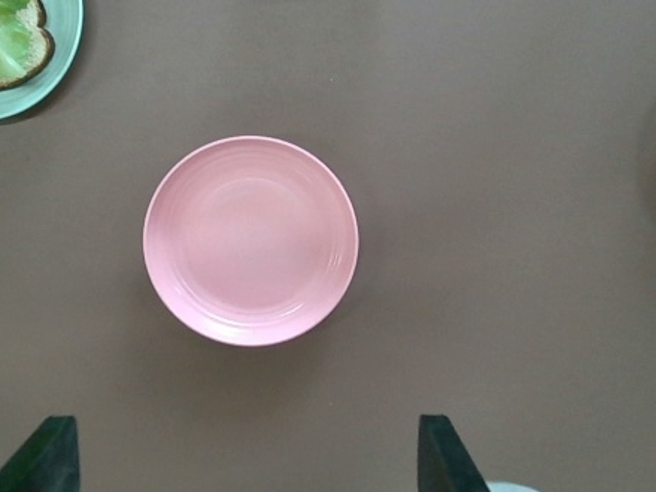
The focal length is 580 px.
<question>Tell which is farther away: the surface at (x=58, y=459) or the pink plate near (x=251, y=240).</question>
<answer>pink plate near (x=251, y=240)</answer>
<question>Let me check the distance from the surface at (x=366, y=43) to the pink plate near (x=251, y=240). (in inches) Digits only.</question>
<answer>8.4</answer>
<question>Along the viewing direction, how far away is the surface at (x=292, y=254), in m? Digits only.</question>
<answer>0.557</answer>
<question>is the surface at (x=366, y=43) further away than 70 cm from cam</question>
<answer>No</answer>
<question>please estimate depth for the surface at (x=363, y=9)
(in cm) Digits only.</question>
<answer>51.8</answer>
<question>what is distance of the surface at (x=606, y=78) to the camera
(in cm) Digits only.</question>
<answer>55.1</answer>
